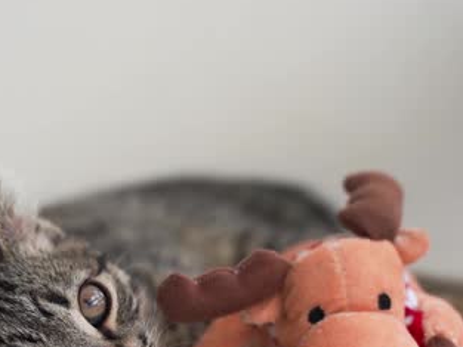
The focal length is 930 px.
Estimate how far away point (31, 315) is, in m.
0.318
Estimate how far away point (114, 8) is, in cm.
42.7
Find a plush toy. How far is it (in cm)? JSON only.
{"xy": [330, 318], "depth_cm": 28.0}
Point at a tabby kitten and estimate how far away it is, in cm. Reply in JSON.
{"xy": [107, 327], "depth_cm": 32.5}
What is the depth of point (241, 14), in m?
0.435
